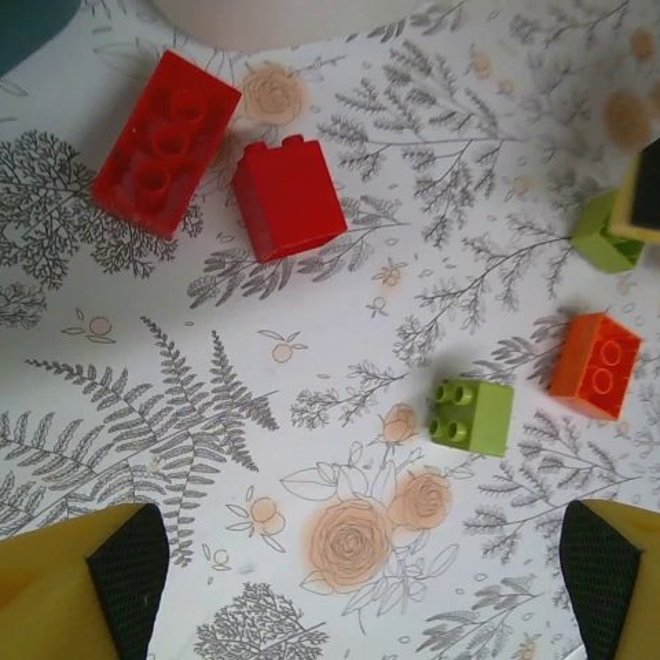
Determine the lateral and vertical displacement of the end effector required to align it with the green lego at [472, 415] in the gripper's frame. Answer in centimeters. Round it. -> right: 5 centimeters and down: 6 centimeters
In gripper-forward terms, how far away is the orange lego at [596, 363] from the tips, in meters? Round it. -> roughly 0.17 meters
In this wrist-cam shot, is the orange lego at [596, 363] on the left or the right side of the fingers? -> right
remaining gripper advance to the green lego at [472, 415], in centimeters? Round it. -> roughly 12 centimeters
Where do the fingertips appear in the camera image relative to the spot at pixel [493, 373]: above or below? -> below
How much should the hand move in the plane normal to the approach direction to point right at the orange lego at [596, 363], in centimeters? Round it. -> right: 12 centimeters and down: 6 centimeters
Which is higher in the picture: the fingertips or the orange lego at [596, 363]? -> the orange lego at [596, 363]
